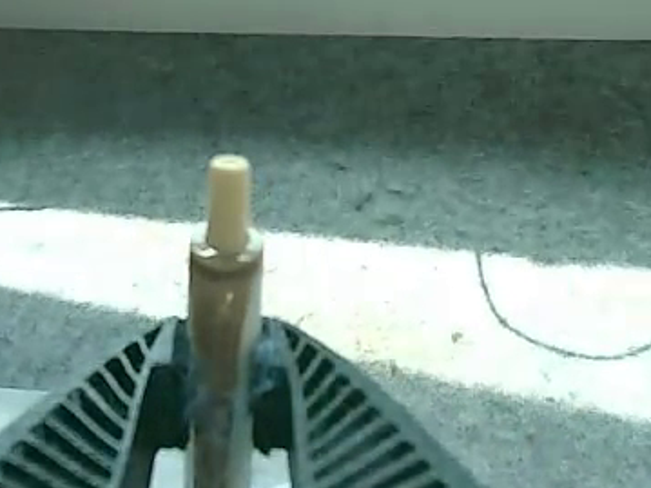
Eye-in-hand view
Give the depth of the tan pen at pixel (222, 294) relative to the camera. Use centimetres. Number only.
11.4
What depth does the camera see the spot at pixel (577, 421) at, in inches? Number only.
13.5
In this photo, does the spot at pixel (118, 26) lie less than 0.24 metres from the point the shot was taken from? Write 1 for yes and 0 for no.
0
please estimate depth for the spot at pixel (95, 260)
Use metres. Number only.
0.438
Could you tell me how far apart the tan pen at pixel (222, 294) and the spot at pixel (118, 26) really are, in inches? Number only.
19.5
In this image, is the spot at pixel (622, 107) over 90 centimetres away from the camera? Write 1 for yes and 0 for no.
0
